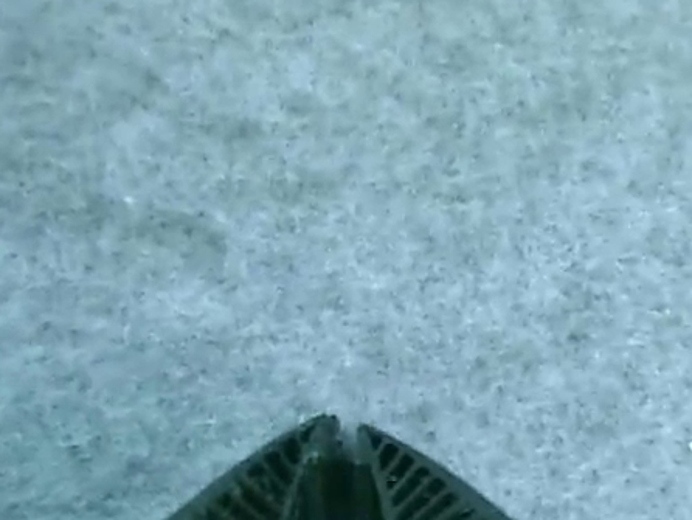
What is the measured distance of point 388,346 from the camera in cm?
14.4

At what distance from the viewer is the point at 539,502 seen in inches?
5.38

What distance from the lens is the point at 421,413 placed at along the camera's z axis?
14.0cm

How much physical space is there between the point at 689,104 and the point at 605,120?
0.069ft

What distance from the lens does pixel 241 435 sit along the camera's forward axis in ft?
0.46

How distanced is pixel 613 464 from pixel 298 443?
0.223 ft

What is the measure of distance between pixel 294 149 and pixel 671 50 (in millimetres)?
92

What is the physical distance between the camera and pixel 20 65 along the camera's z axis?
0.16 metres

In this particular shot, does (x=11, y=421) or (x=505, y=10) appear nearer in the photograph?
(x=11, y=421)

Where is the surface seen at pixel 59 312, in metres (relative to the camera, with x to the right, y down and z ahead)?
(-0.057, 0.011, 0.145)

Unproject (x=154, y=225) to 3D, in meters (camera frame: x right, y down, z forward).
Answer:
(-0.040, -0.007, 0.150)

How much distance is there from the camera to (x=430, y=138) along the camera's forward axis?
15.6 cm

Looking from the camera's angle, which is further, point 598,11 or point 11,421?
point 598,11

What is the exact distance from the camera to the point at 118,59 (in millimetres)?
159

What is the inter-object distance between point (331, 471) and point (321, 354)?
0.03 metres

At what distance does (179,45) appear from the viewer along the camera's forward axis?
0.16 meters

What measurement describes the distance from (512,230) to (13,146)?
0.11m

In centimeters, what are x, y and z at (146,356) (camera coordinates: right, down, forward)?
(-4.0, 1.9, 14.3)

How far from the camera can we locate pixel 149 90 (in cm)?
15.7

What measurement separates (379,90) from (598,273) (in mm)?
63
